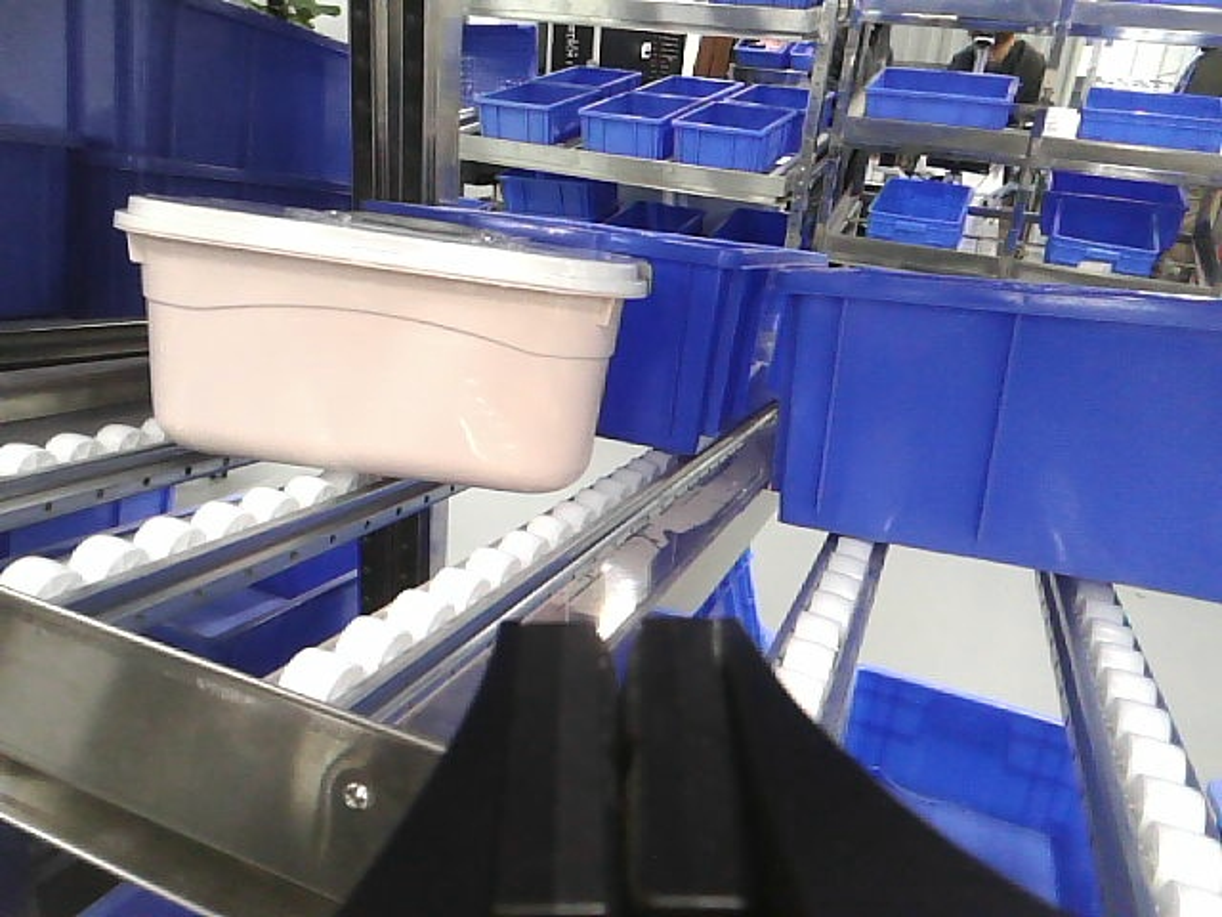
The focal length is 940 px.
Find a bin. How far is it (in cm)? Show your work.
Location: (373, 363)
Opposite edges: (148, 314), (606, 374)
Span in the image = √((606 − 148)² + (374 − 314)²) = 462 px
True span ≈ 27.1 cm
Distance = focal length × true span ÷ span in the image = 940 × 27.1 ÷ 462 = 55.1 cm
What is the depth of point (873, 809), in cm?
7.8
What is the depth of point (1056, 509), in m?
0.578
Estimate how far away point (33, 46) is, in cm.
88.0
